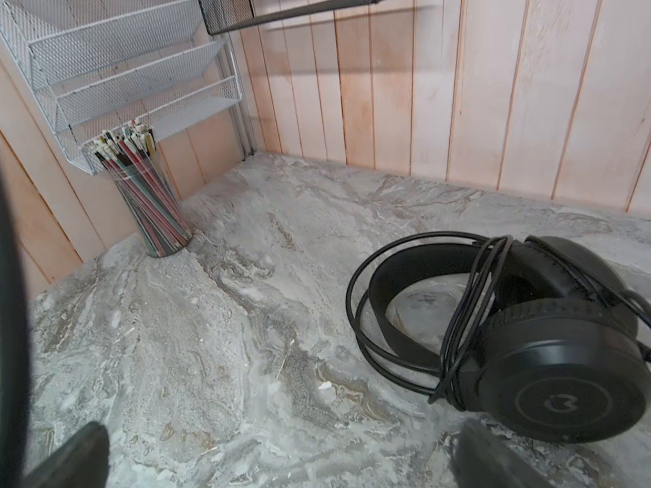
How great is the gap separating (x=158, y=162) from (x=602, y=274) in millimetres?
513

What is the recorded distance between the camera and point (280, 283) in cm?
45.7

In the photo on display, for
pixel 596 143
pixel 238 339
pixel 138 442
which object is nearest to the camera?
pixel 138 442

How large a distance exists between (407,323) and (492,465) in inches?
11.70

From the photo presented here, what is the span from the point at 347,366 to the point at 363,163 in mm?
449

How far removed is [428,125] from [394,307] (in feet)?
1.071

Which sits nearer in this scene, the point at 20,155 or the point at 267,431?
the point at 267,431

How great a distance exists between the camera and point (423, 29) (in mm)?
532

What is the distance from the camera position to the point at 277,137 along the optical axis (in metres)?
0.825

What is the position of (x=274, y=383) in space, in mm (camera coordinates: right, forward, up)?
(-54, 347, -129)

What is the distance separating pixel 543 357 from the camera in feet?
0.783

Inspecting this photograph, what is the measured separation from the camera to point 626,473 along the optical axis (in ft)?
0.879

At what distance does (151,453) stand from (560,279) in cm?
36.2

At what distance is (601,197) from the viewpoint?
1.680 ft

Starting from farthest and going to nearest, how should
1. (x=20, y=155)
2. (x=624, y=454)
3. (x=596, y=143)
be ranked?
1. (x=20, y=155)
2. (x=596, y=143)
3. (x=624, y=454)

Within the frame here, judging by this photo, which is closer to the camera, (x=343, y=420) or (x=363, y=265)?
(x=343, y=420)

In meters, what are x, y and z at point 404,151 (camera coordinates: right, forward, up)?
(0.134, 0.646, 0.154)

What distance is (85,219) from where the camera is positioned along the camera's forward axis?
2.080 feet

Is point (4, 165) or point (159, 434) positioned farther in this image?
point (4, 165)

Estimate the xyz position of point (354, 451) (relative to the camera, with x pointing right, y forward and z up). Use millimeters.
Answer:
(20, 292, -156)

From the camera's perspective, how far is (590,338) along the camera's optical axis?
9.36 inches

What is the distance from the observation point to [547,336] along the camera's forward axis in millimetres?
241

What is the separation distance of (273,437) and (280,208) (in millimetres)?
370
